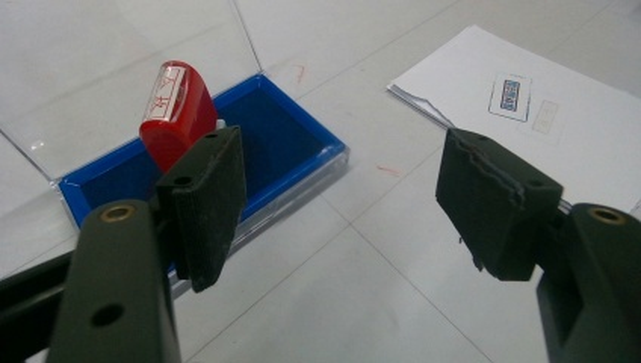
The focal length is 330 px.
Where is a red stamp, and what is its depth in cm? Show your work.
Position in the image: (177, 109)
Endpoints: (141, 138), (204, 82)
Span in the image = sqrt((204 - 141)**2 + (138 - 82)**2) = 84 px
Actual span ~ 3.9 cm
Depth = focal length * actual span / span in the image = 330 * 3.9 / 84 = 15.3 cm
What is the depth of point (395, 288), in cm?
15.5
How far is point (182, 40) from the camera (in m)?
0.27
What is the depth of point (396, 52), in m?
0.25
